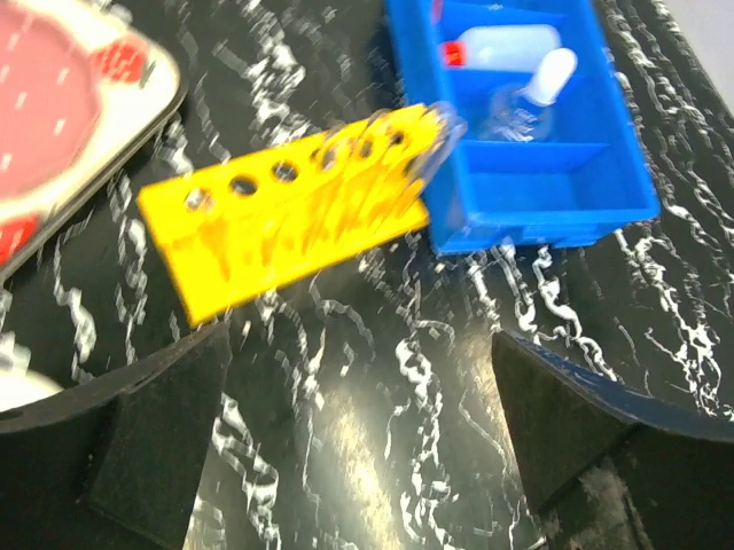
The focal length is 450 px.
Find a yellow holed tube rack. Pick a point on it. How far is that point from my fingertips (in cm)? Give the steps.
Where the fingertips would meet: pixel (362, 337), depth ≈ 14.9 cm
Yellow holed tube rack: pixel (241, 228), depth ≈ 31.9 cm
Ahead = object depth − fingertip depth = 31.9 − 14.9 = 17.0 cm
Right of the fingertips ≈ -8.9 cm
Down from the fingertips ≈ -5.5 cm
Straight-line distance = √(ahead² + right² + down²) = √(17.0² + (-8.9)² + (-5.5)²) = 20.0 cm
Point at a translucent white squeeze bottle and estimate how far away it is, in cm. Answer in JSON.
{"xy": [502, 46], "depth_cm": 46.2}
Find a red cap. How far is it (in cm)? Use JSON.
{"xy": [454, 52], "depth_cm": 46.1}
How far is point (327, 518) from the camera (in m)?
0.35
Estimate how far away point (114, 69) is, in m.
0.41
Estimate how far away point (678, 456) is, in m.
0.06
